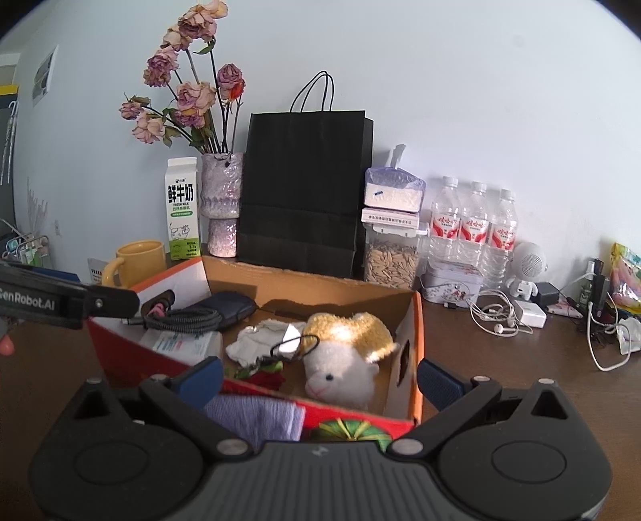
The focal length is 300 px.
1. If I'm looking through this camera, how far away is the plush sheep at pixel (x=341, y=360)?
263 mm
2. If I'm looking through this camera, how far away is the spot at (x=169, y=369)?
215 mm
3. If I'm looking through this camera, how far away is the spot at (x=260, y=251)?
633 mm
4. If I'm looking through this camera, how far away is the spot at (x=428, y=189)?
578 mm
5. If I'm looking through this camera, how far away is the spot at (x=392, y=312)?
389 mm
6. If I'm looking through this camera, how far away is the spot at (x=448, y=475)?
44 mm
